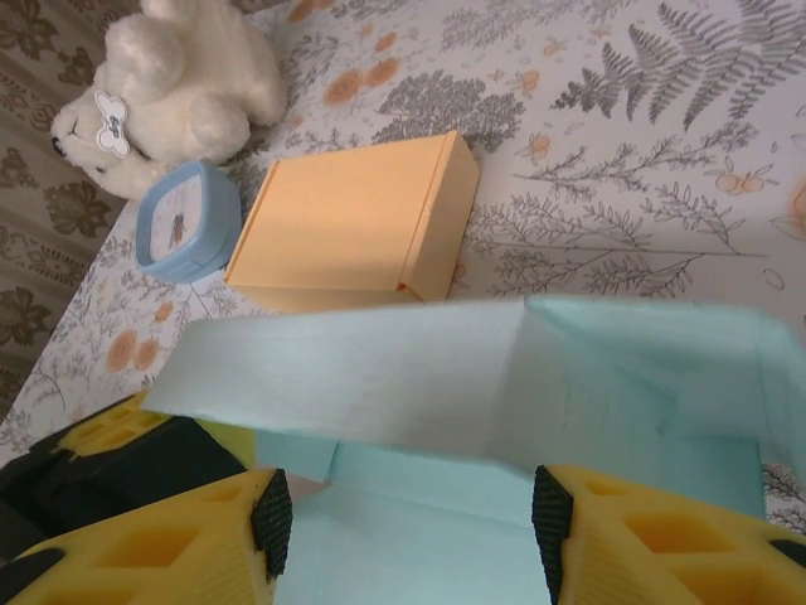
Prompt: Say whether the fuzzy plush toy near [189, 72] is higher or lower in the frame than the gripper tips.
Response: higher

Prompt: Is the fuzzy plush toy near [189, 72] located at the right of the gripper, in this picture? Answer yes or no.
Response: no

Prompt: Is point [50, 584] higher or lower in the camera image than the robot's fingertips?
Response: lower

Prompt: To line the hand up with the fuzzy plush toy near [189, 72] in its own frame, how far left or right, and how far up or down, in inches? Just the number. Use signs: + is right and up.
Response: [-7, 3]

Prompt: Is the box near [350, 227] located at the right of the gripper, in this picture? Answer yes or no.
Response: no

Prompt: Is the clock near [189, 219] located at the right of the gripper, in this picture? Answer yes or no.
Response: no

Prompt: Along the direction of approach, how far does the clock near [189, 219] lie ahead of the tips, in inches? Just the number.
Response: 13

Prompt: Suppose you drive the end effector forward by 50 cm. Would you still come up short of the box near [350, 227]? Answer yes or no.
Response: no

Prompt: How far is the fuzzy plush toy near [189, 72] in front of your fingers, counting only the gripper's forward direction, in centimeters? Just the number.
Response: 36

